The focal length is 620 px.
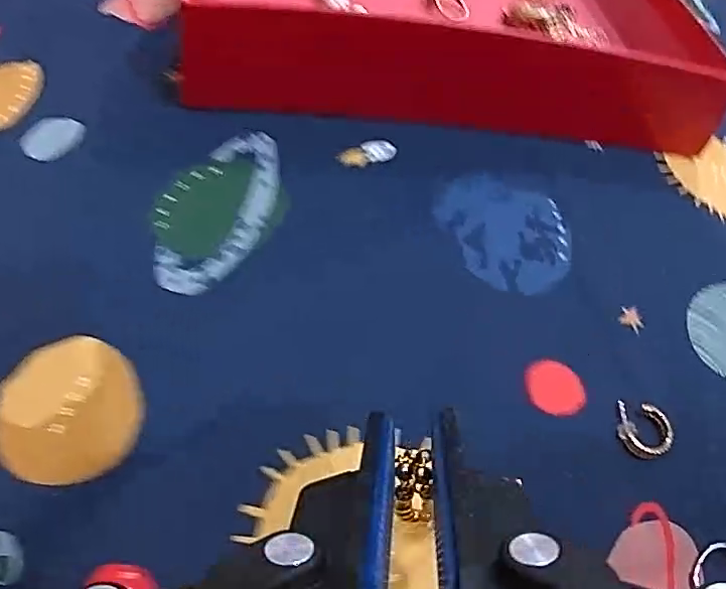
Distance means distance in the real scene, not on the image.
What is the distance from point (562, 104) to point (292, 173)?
11.4 centimetres

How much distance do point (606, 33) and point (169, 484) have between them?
1.092 ft

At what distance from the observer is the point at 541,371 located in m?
0.19

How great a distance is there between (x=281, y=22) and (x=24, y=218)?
11.3 cm

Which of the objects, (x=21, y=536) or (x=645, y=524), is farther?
(x=645, y=524)

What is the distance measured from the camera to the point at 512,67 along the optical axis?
221 mm

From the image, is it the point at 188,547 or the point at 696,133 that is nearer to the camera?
the point at 188,547

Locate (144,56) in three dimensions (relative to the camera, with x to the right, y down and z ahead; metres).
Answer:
(-0.099, -0.105, 0.251)

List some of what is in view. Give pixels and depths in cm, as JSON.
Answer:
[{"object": "metal screws", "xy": [530, 549], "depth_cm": 7.3}, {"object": "red tray", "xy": [452, 89], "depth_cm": 22.9}]

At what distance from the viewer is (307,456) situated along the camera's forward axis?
6.36 inches

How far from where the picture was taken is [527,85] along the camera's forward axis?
0.750 ft

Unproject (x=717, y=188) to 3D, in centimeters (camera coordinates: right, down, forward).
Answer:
(16.7, -4.9, 25.5)

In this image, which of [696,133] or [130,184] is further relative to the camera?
[696,133]

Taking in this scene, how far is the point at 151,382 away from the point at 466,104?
0.16 metres

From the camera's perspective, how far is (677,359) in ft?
0.64

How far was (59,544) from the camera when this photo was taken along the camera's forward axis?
0.446 ft

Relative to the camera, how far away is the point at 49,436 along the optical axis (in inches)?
5.97

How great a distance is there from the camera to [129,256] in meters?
0.19
